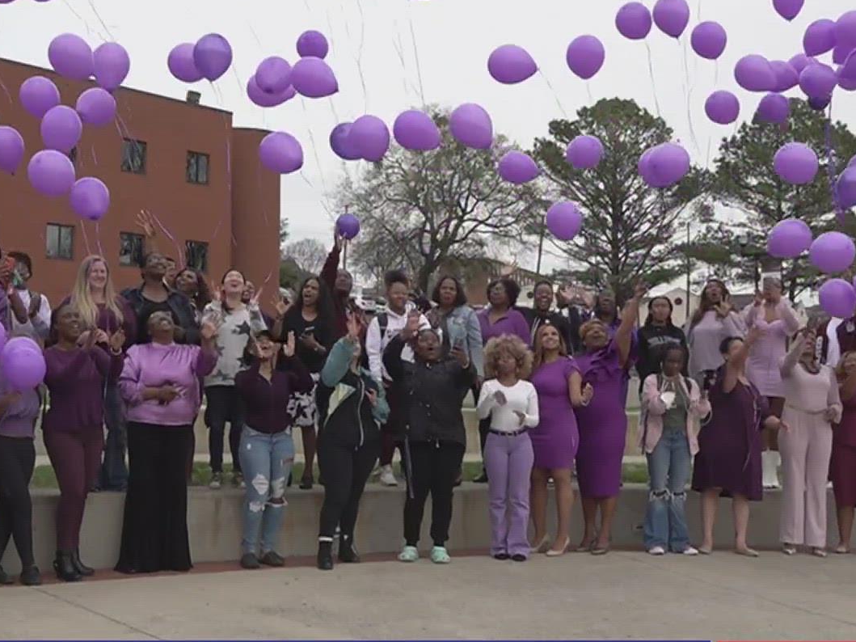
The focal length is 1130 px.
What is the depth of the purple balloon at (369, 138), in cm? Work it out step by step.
Edges: (370, 114), (369, 161)
Physical size ≈ 32.2 cm
Apparent size = √((370 − 369)² + (161 − 114)²) = 47 px
Depth = focal length × physical size ÷ apparent size = 1130 × 32.2 ÷ 47 = 774.2 cm
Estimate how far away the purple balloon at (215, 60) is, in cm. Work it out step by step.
Edges: (213, 33), (213, 81)
Physical size ≈ 32.8 cm
Apparent size = 81 − 33 = 48 px
Depth = focal length × physical size ÷ apparent size = 1130 × 32.8 ÷ 48 = 772.2 cm
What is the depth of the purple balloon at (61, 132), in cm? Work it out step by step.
Edges: (61, 104), (61, 152)
Physical size ≈ 29.3 cm
Apparent size = 152 − 104 = 48 px
Depth = focal length × physical size ÷ apparent size = 1130 × 29.3 ÷ 48 = 689.8 cm
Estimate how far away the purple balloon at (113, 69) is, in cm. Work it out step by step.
Edges: (109, 41), (109, 91)
Physical size ≈ 32.6 cm
Apparent size = 91 − 41 = 50 px
Depth = focal length × physical size ÷ apparent size = 1130 × 32.6 ÷ 50 = 736.8 cm
